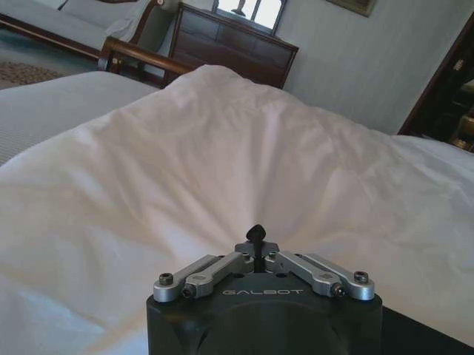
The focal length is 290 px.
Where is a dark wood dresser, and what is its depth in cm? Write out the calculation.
Location: (206, 37)
Endpoints: (174, 30), (290, 66)
Size in the image = √((290 − 174)² + (66 − 30)²) = 121 px
True size ≈ 114.5 cm
Distance from the camera = focal length × true size / size in the image = 290 × 114.5 / 121 = 274.4 cm
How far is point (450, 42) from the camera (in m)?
3.06
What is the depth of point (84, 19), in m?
2.96
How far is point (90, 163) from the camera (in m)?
0.27
